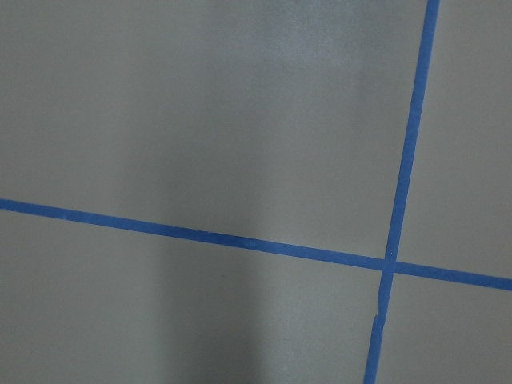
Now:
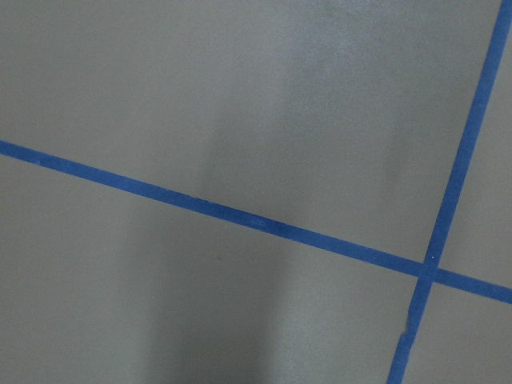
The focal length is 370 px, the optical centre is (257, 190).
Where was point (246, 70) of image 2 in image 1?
[224, 122]
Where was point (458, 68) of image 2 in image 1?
[392, 101]
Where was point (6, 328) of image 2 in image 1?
[57, 355]
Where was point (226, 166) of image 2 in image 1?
[218, 201]
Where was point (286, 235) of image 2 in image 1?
[274, 251]
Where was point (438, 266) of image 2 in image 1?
[396, 260]
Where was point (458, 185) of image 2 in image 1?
[403, 194]
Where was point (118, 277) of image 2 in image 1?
[143, 301]
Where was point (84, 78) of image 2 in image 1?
[93, 145]
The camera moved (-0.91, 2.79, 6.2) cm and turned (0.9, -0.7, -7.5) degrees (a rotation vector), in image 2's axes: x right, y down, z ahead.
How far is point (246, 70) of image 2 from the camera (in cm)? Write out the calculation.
In image 1: (224, 122)
Lens distortion: small
Without the rotation = (224, 122) rotated by (-0.9, 0.7, 7.5) degrees = (237, 125)
Parallax in y = 125 - 70 = 55 px
Pixels from centre = 125 - 190 = -65 px
Depth = (focal length * move down - pixels from centre * move ahead) / parallax = (370 * 2.79 - (-65) * 6.2) / 55 = (1032.3 - (-403)) / 55 = 1435.3 / 55 = 26.1 cm
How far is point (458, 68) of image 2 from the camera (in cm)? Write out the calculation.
In image 1: (392, 101)
Lens distortion: small
Without the rotation = (392, 101) rotated by (-0.9, 0.7, 7.5) degrees = (407, 125)
Parallax in y = 125 - 68 = 57 px
Pixels from centre = 125 - 190 = -65 px
Depth = (focal length * move down - pixels from centre * move ahead) / parallax = (370 * 2.79 - (-65) * 6.2) / 57 = (1032.3 - (-403)) / 57 = 1435.3 / 57 = 25.2 cm
